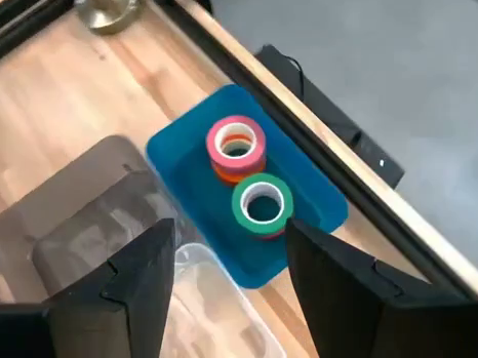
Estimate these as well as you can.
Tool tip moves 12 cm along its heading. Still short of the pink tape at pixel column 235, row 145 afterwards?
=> Yes
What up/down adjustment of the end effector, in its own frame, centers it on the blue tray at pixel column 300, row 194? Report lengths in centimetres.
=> 9.9 cm down
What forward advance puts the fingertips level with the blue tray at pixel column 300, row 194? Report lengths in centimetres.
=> About 24.8 cm
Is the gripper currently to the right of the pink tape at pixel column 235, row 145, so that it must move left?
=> No
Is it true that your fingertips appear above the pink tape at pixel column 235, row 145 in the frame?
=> No
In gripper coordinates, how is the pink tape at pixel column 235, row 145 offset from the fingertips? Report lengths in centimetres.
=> 2.6 cm right, then 4.9 cm down, then 27.5 cm forward
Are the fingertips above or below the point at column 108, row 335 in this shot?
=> Above
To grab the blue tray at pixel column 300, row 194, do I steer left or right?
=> Right
